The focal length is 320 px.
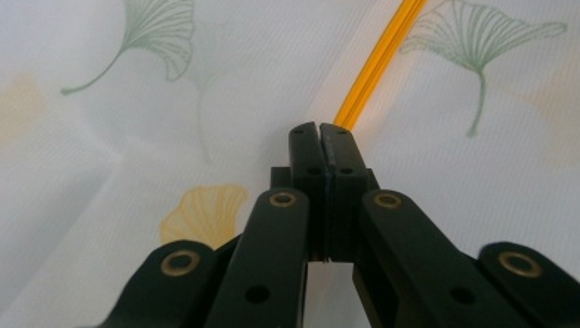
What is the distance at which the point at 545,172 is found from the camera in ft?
0.391

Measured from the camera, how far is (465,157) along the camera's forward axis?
118 millimetres

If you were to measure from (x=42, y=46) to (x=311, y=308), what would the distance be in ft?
0.465

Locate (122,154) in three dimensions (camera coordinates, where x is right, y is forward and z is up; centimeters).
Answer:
(-5.9, 11.4, 0.3)

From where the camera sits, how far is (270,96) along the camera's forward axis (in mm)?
120

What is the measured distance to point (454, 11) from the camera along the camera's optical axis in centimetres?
13.4

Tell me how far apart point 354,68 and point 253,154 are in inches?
2.04

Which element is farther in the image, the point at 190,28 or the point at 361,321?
the point at 190,28

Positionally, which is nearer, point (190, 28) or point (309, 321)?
point (309, 321)

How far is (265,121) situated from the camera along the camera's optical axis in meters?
0.117

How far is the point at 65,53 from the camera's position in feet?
0.414

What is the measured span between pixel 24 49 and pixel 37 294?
9.3 centimetres

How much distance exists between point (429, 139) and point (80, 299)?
12.9 cm

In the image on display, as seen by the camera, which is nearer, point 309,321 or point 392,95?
point 309,321

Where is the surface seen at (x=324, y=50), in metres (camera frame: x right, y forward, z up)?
(0.014, 0.126, 0.045)

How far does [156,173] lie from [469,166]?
0.371 feet

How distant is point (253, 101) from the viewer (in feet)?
0.390

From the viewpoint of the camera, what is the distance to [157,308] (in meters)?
0.043

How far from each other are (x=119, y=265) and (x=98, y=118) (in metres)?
0.054

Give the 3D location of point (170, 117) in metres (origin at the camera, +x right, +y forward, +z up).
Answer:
(-0.043, 0.118, 0.017)

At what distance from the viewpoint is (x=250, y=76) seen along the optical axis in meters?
0.122
